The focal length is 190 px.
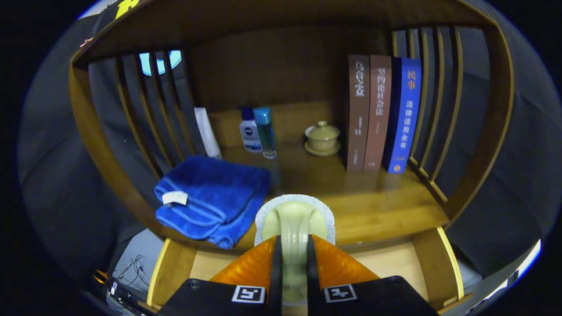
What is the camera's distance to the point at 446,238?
0.20m

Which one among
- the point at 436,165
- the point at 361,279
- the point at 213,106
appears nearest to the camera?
the point at 361,279

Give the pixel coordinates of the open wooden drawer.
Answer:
[450, 269]

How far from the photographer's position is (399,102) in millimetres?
262

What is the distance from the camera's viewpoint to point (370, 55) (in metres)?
0.24

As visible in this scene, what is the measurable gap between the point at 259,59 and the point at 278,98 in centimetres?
12.7

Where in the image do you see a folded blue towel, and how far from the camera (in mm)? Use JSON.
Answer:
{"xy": [212, 196], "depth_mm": 285}

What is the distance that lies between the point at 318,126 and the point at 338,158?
3.91 inches

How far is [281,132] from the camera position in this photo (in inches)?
20.65

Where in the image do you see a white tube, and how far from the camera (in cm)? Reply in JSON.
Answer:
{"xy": [207, 131], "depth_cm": 44.4}

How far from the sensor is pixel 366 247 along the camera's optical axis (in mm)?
326

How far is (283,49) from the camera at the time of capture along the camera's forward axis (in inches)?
14.92

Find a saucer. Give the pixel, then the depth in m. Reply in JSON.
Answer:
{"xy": [322, 151], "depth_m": 0.434}

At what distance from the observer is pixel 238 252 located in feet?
1.20

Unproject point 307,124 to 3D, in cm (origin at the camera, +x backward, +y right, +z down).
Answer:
(-50.0, 7.0, -10.2)

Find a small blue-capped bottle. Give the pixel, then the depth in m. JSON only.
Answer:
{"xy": [250, 130], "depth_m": 0.465}

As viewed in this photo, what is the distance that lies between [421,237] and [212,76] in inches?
25.60

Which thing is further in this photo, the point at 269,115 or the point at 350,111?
the point at 269,115

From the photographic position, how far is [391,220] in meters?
0.25

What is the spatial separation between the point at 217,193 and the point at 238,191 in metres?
0.04

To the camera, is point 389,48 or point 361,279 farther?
point 389,48

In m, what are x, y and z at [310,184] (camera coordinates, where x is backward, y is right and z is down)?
(-0.368, 0.057, 0.060)

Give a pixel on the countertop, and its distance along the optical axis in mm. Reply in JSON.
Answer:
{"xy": [384, 205], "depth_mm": 282}
